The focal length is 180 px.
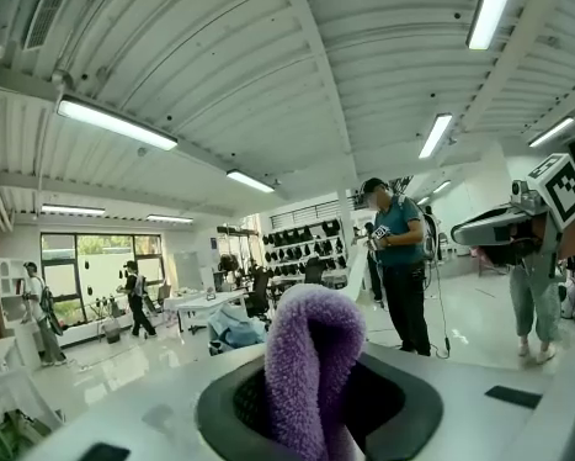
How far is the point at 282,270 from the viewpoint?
4389 millimetres

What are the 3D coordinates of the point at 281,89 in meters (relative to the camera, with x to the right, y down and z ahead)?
(-0.098, -1.499, 1.750)

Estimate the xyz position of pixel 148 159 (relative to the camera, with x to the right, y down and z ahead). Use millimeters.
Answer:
(-2047, -1057, 2384)

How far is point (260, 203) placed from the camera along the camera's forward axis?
17.187 ft

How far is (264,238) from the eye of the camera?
4661mm

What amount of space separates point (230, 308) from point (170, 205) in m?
3.39

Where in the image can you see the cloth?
[314, 387]

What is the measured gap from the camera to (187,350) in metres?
2.40

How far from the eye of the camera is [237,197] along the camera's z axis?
4.67m

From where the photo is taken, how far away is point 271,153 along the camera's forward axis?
9.799 feet

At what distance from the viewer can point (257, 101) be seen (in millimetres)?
1885

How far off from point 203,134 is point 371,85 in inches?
82.71

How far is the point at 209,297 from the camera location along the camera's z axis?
7.548 ft

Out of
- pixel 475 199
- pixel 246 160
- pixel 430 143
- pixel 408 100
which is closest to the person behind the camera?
pixel 408 100

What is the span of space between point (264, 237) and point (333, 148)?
264.6cm

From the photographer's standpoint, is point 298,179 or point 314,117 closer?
point 314,117

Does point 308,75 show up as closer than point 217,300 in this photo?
Yes

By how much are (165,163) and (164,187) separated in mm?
893
